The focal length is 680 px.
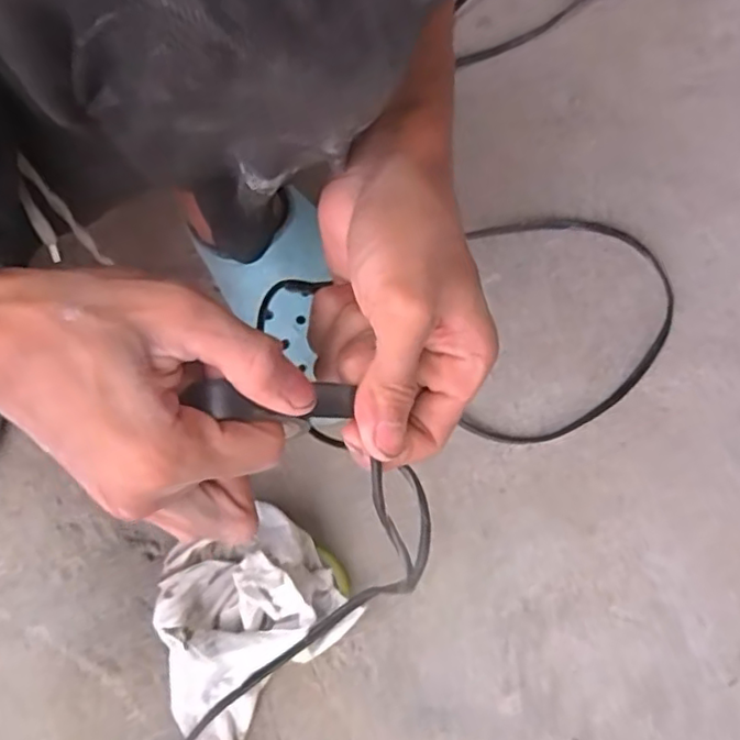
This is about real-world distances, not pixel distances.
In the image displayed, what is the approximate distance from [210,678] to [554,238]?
0.424 m

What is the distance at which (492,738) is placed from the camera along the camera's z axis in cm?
48.2

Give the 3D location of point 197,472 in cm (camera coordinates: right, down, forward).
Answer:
(-5.9, 3.5, 23.7)

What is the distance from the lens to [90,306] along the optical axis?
234 millimetres

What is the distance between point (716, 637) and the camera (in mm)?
471

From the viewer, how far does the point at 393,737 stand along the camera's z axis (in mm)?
495

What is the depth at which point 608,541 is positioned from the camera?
0.502m

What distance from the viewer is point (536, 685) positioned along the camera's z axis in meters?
0.485

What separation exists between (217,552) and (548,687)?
0.843ft

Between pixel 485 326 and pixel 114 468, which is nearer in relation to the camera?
pixel 114 468

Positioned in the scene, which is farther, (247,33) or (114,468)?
(114,468)

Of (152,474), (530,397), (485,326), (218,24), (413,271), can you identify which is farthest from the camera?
(530,397)

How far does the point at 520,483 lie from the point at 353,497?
0.130 meters

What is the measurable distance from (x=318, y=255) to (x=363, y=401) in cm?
29.0

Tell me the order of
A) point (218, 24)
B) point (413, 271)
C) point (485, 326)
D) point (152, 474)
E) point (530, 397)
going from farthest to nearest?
point (530, 397), point (485, 326), point (413, 271), point (152, 474), point (218, 24)

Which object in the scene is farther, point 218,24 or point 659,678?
point 659,678

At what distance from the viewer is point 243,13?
144mm

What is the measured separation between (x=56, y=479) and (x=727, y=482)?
0.539 meters

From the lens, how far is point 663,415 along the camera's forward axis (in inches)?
20.49

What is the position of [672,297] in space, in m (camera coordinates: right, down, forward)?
(0.241, -0.058, 0.534)

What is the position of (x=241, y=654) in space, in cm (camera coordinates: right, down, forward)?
(-8.7, 19.3, 47.7)

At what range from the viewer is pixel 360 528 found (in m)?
0.535

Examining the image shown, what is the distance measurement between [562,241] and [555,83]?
15.7 cm
